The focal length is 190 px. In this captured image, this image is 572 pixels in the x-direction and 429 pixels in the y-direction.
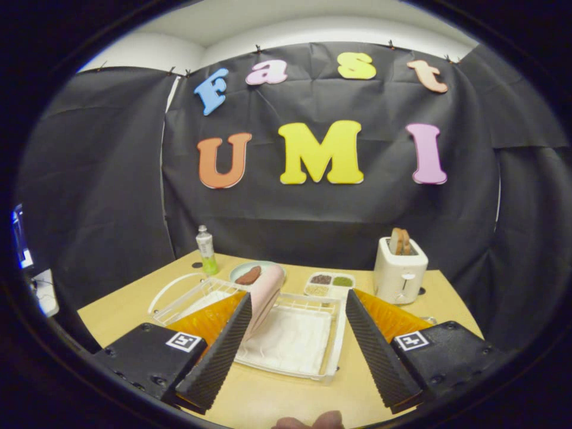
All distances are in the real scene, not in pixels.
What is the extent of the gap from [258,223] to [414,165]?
665 mm

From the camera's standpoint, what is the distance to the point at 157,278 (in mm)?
577

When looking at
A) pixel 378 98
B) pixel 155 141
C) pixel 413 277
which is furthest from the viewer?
pixel 155 141

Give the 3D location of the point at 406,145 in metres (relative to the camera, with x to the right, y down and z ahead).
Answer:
(0.423, -0.292, 0.546)

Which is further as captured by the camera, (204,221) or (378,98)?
(204,221)

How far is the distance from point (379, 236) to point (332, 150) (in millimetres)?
406

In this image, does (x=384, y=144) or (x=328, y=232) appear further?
(x=328, y=232)

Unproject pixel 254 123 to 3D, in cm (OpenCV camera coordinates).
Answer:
(-13.5, -41.9, 68.6)

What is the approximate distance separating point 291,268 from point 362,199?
383 mm

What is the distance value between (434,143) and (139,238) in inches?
54.49

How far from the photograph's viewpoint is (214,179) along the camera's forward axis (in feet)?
2.600

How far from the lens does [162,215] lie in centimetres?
88.9

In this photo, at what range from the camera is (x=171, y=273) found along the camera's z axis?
629mm

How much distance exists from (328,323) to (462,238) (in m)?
0.685

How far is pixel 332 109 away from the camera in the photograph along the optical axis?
591 mm

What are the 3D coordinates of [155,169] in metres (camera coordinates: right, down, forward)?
(-0.694, -0.275, 0.815)

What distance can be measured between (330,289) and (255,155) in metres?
0.608

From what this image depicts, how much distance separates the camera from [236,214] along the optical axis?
80.5 centimetres

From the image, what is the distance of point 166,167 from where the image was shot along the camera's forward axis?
83.7cm

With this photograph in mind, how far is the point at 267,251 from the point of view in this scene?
80.7cm

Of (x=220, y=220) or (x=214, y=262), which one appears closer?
(x=214, y=262)

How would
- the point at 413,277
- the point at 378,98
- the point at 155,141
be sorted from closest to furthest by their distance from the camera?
1. the point at 413,277
2. the point at 378,98
3. the point at 155,141

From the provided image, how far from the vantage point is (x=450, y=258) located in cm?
57.3
